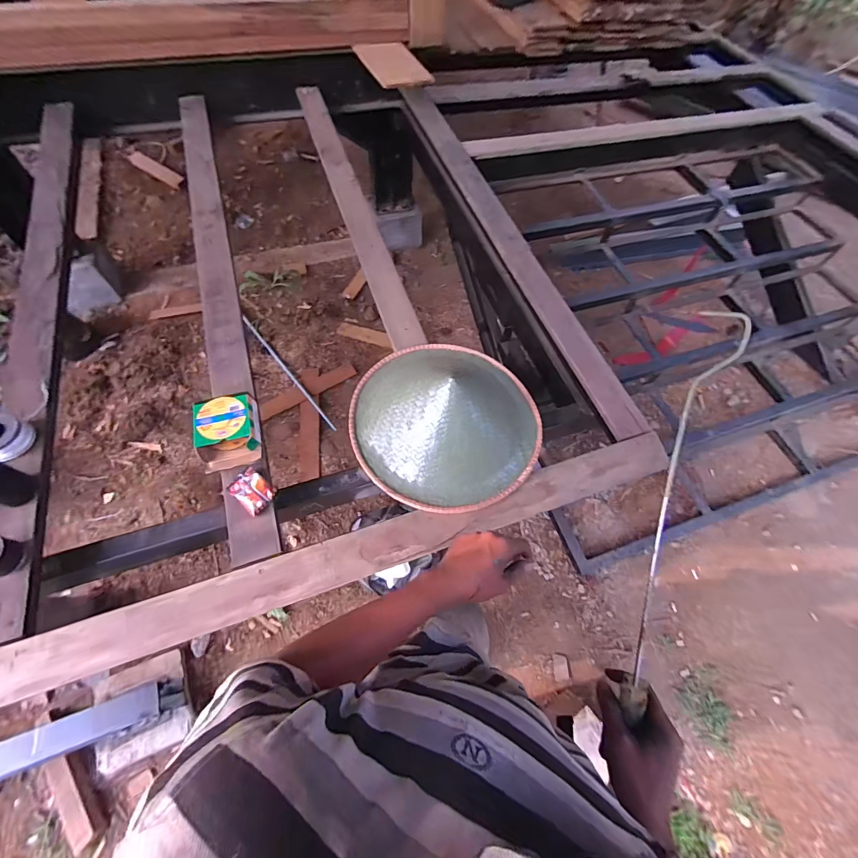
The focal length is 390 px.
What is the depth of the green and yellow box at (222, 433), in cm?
80.7
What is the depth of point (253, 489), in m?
0.757
